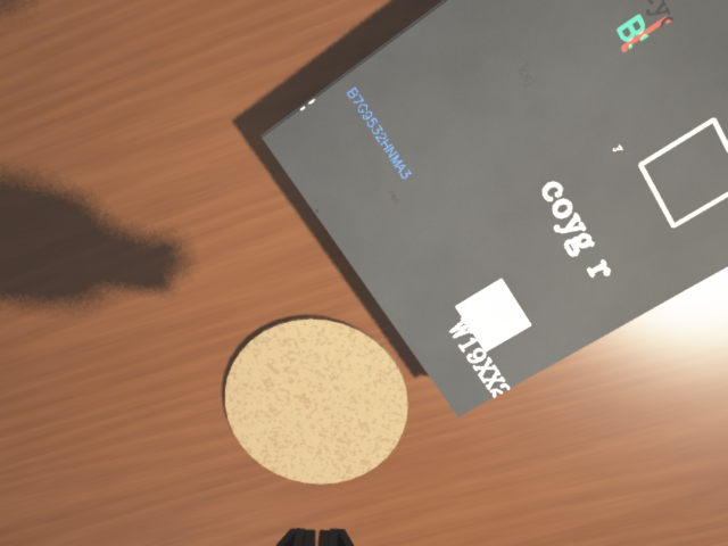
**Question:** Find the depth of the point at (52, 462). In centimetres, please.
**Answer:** ~27.1 cm.

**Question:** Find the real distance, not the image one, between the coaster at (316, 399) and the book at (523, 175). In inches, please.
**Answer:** ~5.6 in.

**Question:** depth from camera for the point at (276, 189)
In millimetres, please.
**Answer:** ~227 mm.

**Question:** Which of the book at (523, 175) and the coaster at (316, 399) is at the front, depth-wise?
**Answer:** The book.

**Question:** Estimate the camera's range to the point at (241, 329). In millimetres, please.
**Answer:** ~246 mm.

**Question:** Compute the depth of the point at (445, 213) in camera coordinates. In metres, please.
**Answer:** ~0.198 m.

